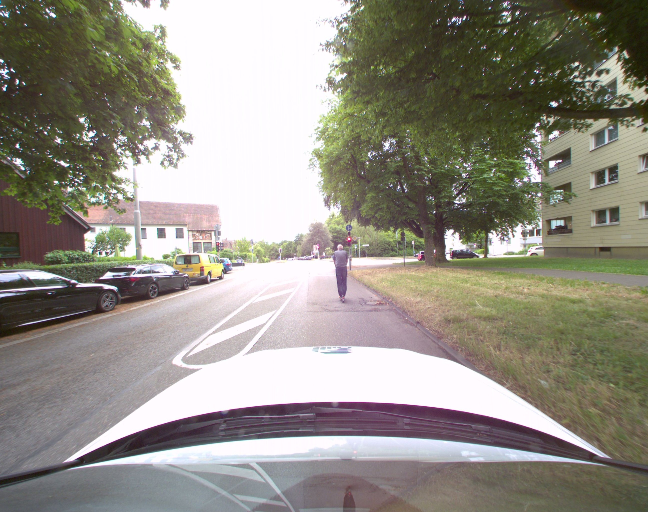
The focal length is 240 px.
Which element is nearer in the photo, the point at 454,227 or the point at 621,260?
the point at 621,260

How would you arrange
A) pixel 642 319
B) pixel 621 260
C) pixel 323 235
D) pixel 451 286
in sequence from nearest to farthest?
pixel 642 319, pixel 451 286, pixel 621 260, pixel 323 235

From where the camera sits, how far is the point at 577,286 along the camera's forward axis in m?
6.95

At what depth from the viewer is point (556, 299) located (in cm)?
542

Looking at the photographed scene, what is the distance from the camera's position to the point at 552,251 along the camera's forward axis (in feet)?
69.0

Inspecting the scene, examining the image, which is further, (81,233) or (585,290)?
(81,233)

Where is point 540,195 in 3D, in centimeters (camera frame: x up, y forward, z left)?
(376, 1560, -1364)

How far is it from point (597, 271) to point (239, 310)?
45.0 ft

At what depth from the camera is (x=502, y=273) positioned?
10572mm

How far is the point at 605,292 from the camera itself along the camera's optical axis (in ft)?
20.0

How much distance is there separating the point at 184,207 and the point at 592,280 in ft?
213

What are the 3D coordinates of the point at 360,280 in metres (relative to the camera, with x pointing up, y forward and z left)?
(-1.38, 13.27, -1.74)

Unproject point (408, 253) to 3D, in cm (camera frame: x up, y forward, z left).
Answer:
(27, 5374, -1775)

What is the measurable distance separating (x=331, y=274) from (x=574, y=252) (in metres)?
18.9

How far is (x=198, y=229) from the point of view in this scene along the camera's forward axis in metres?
51.3

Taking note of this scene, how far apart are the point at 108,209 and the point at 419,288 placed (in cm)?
1256

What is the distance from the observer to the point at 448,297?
6220 mm

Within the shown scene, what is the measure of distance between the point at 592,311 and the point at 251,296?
939 centimetres

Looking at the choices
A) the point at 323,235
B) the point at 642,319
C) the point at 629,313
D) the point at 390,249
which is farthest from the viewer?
the point at 323,235

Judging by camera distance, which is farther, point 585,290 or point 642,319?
point 585,290

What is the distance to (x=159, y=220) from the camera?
5020cm

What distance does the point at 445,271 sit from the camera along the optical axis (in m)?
12.2

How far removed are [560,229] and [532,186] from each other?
7832 millimetres
